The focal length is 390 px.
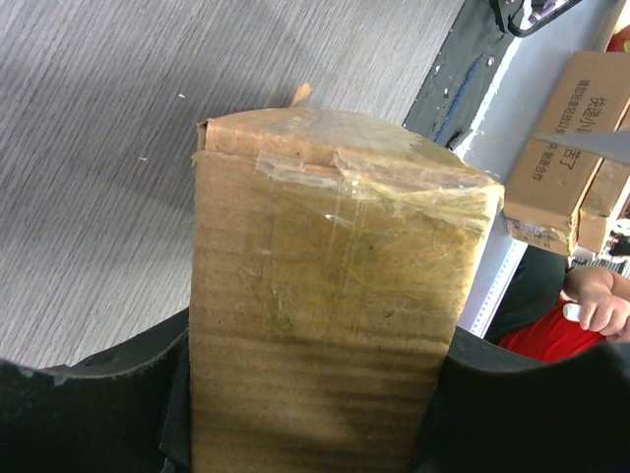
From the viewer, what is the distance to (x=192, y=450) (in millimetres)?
87

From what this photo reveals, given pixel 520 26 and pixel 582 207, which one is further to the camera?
pixel 582 207

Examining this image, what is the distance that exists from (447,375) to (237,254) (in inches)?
1.84

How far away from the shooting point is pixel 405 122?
1.052 feet

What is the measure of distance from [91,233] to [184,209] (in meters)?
0.046

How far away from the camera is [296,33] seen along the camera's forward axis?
0.707ft

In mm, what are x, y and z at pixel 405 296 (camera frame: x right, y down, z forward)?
(18, 11, 76)

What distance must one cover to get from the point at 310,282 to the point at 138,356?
1.46 inches

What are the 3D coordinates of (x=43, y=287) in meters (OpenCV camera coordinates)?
(-0.118, 0.021, 0.166)

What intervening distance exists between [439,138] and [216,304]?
341 millimetres

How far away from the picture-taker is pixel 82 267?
17.4 cm

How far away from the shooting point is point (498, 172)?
0.513 meters

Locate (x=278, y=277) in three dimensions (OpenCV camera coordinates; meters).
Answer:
(-0.007, 0.007, 0.073)

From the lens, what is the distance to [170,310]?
0.710 ft

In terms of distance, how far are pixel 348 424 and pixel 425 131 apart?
0.312 m

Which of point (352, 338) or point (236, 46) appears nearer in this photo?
point (352, 338)

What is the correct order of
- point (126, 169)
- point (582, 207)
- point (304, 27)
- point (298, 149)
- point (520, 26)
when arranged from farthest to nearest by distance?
point (582, 207) > point (520, 26) > point (304, 27) > point (126, 169) > point (298, 149)

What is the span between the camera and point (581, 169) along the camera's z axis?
0.497 metres

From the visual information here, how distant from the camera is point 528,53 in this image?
45.4cm

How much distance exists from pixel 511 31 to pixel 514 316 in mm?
745

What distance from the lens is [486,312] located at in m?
0.716

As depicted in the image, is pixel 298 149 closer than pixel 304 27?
Yes

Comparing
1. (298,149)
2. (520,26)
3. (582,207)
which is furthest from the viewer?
(582,207)
